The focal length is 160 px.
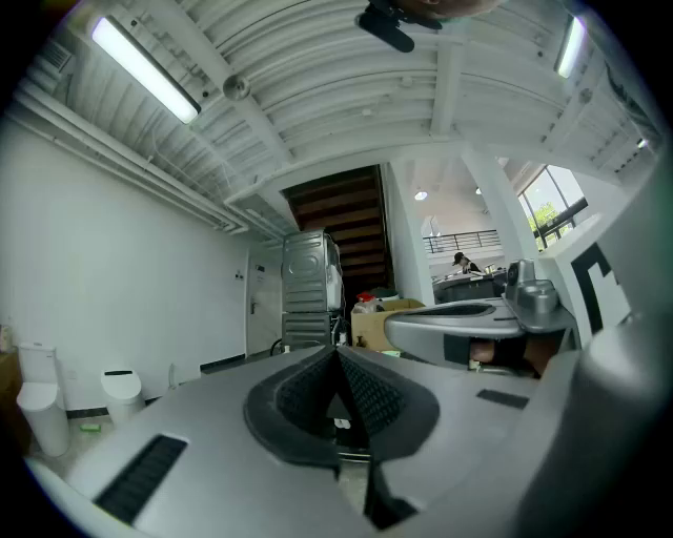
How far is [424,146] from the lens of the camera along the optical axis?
129.7 cm

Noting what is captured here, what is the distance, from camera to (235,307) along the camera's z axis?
2.475 meters

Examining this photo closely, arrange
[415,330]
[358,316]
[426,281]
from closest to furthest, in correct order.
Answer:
[415,330]
[358,316]
[426,281]

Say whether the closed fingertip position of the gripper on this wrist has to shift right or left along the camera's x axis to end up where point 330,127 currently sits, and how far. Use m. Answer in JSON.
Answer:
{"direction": "left", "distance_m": 0.057}

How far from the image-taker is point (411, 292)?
153.9cm

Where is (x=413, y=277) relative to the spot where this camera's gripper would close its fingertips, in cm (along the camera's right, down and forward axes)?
(72.6, 3.9, 128.4)

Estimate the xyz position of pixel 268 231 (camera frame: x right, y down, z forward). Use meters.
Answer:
(-1.241, -0.681, 2.785)

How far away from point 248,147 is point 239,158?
0.207 m

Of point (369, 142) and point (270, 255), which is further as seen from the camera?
point (270, 255)

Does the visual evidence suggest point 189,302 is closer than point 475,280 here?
No

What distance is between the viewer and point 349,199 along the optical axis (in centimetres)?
207.1

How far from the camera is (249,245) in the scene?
9.909 feet

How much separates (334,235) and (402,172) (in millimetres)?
1367

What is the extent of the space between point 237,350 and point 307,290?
2078 mm

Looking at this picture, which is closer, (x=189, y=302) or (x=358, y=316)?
(x=358, y=316)

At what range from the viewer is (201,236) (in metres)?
1.973

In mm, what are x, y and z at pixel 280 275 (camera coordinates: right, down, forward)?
(-1419, 198, 3952)

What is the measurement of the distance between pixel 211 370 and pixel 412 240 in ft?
10.043

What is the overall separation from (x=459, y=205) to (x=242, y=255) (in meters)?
4.365

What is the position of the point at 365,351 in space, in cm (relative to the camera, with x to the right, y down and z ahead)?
(2.1, 5.7, 10.0)

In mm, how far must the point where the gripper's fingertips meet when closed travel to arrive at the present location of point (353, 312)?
1233

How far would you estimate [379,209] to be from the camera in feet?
7.034

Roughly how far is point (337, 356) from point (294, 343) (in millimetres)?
1516

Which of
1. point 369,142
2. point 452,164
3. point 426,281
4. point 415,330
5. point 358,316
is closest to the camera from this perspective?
point 415,330

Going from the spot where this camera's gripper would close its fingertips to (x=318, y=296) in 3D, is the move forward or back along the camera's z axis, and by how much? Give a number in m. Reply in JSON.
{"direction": "forward", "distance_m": 1.342}

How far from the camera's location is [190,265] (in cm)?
177.6

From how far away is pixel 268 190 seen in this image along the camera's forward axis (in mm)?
1833
